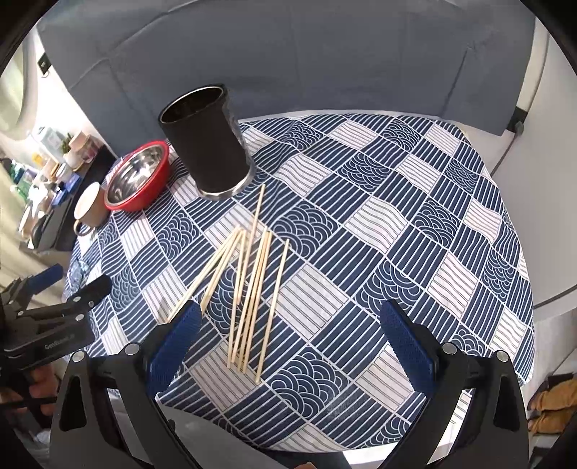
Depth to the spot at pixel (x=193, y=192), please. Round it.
It's roughly 38 centimeters from the lens.
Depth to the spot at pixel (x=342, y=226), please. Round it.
It's roughly 31 centimeters from the lens.
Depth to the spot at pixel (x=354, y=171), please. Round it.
It's roughly 35 centimeters from the lens.
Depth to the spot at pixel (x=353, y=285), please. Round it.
It's roughly 27 centimeters from the lens.
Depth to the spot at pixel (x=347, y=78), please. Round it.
It's roughly 35 centimeters from the lens.
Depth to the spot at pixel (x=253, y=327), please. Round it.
It's roughly 26 centimeters from the lens.
